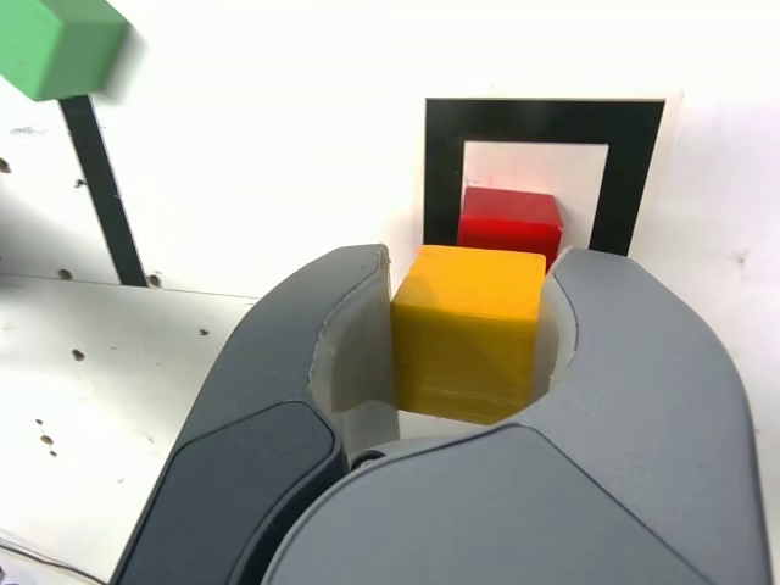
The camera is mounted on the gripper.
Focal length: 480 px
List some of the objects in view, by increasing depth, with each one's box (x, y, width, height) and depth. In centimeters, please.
- green cube: [0, 0, 129, 101], 19.0 cm
- red cube: [457, 186, 106, 83], 19.0 cm

